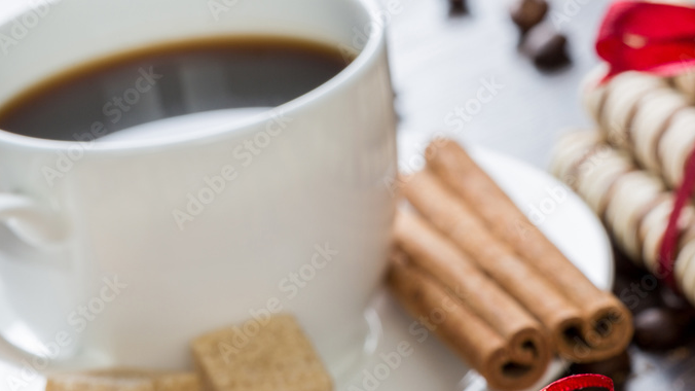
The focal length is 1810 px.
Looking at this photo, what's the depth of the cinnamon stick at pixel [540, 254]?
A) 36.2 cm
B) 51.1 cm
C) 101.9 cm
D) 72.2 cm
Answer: A) 36.2 cm
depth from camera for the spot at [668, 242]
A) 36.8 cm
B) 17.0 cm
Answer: A) 36.8 cm
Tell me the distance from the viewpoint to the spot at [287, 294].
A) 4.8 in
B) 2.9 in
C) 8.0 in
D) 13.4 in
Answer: D) 13.4 in
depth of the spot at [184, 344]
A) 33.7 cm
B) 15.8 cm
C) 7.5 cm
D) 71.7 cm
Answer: A) 33.7 cm
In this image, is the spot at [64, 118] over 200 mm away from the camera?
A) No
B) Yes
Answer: B) Yes
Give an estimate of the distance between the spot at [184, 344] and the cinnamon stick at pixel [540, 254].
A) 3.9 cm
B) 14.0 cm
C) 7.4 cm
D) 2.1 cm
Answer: C) 7.4 cm
